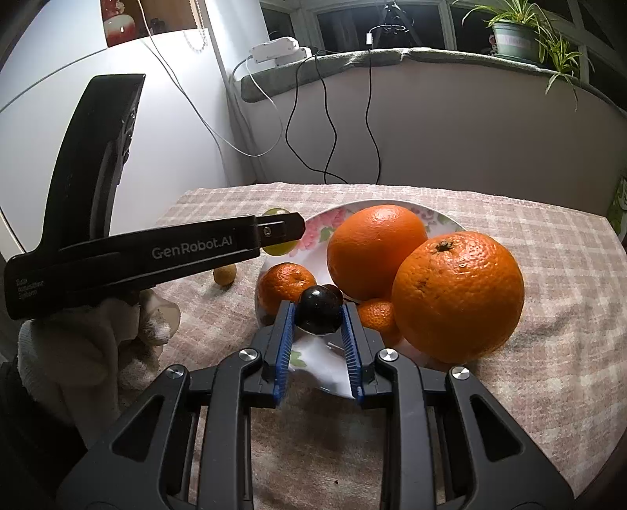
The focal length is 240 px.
How far is the surface at (419, 226) to the surface at (444, 319)?
[A] 0.082 m [B] 0.023 m [C] 0.153 m [D] 0.044 m
A
How far is the surface at (282, 319) to the surface at (257, 388)?
[A] 0.038 m [B] 0.021 m [C] 0.011 m [D] 0.072 m
A
How far is the surface at (474, 331) to the surface at (490, 209)?
[A] 0.454 m [B] 0.110 m [C] 0.224 m [D] 0.922 m
C
